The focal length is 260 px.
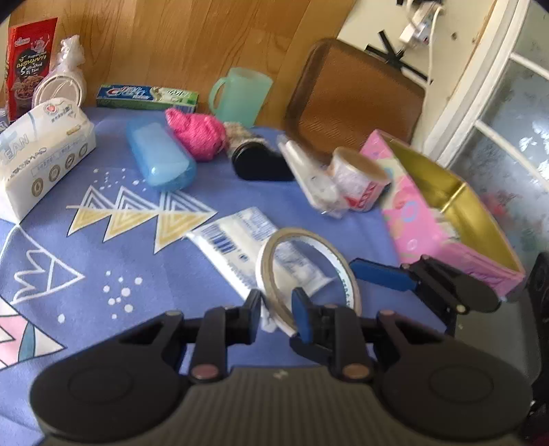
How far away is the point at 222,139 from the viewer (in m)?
0.291

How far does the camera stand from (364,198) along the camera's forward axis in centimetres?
32.0

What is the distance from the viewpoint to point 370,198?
323 millimetres

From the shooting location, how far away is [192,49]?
1.249 ft

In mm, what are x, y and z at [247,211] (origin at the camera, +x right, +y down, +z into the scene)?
(-30, -21, 235)

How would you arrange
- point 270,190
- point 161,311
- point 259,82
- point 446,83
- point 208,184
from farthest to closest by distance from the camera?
point 446,83, point 259,82, point 270,190, point 208,184, point 161,311

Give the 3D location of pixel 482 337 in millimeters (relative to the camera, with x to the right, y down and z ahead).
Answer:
(131, 67, 116)

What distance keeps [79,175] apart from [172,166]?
0.380 ft

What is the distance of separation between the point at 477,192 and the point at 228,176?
67.6 cm

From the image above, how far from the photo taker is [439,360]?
5.6 cm

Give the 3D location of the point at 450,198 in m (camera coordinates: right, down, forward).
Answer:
(0.438, -0.092, 0.545)

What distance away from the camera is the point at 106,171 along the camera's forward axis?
22.9 cm

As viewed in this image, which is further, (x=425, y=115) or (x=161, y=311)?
(x=425, y=115)

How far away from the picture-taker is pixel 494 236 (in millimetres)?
401

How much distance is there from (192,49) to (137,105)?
0.510ft

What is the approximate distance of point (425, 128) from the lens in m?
0.638

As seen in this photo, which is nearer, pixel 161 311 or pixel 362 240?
pixel 161 311

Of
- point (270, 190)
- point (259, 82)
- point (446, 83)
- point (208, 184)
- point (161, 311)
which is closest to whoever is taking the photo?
point (161, 311)

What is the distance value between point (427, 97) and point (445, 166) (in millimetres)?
226

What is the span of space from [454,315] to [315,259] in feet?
0.430

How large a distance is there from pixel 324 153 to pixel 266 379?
43.1cm

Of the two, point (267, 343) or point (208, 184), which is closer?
point (267, 343)

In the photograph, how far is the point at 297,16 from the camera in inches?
14.54
